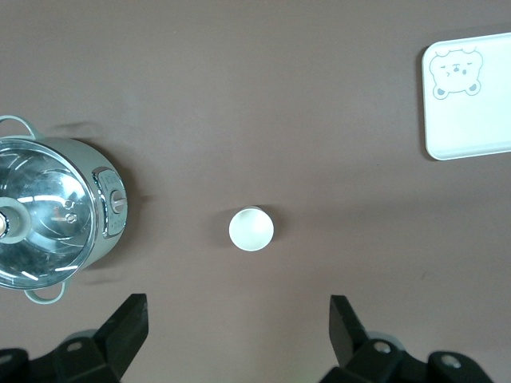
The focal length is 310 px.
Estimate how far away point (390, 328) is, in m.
0.663
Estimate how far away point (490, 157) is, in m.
0.614
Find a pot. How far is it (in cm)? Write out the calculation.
Pixel: (65, 203)
Endpoints: (63, 139), (63, 292)
Size in pixels = 292 − 139 = 153 px
Actual size ≈ 25.9 cm
Distance from the camera = focal length × actual size / size in pixels = 310 × 25.9 / 153 = 52.5 cm
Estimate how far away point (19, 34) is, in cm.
56.8
